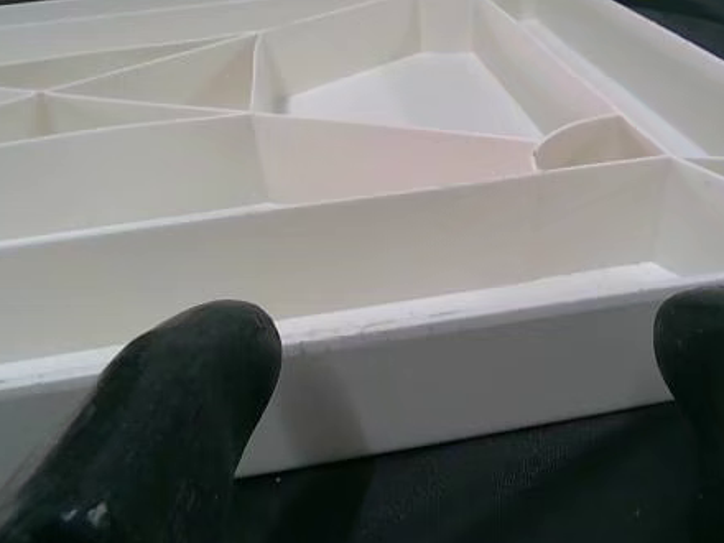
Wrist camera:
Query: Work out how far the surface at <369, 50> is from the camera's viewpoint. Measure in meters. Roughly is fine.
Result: Depth: 0.31m.
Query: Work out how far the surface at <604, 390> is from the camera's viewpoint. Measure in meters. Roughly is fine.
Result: I'd say 0.13m.
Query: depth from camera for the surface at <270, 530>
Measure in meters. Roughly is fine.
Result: It's 0.12m away.
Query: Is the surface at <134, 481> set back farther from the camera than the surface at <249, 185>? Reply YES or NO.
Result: NO
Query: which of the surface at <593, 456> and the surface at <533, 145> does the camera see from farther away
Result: The surface at <533, 145> is further.
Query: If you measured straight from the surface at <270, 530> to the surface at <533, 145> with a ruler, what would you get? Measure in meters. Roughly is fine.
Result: ~0.11m
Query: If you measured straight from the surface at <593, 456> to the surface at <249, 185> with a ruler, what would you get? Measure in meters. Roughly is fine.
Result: ~0.12m
